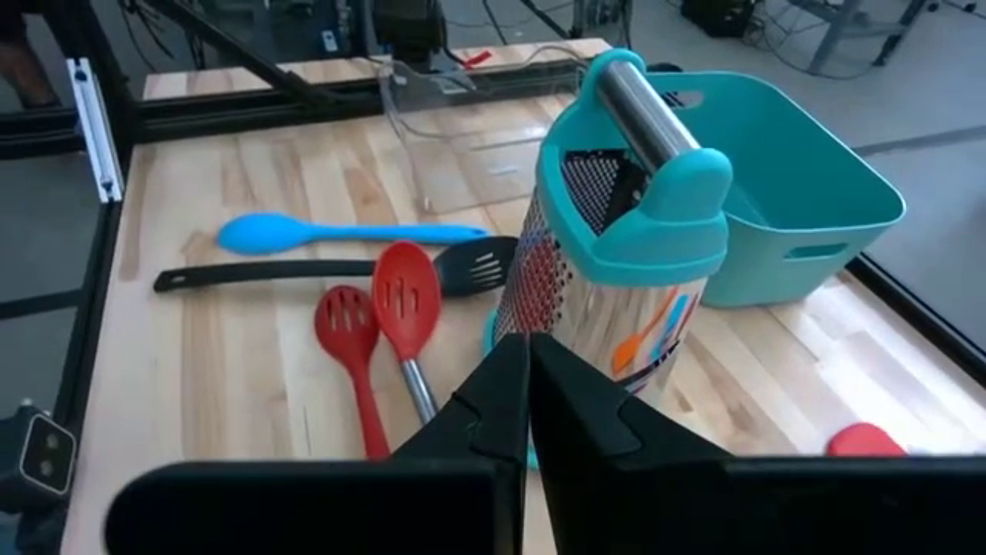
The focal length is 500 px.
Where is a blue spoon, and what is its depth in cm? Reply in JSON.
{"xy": [258, 233], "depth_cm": 49.5}
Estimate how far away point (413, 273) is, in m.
0.449
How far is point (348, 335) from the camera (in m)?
0.425
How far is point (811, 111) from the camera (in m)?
2.633
